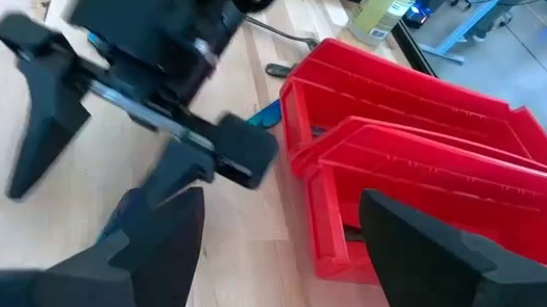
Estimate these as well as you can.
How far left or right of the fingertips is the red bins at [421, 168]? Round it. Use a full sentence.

The lateral shift required before the jaws line up with the red bins at [421, 168] is 5 inches to the right.

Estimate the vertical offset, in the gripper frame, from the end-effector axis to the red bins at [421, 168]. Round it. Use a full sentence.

In gripper coordinates, the vertical correction needed to align with the red bins at [421, 168] is 3 inches down.

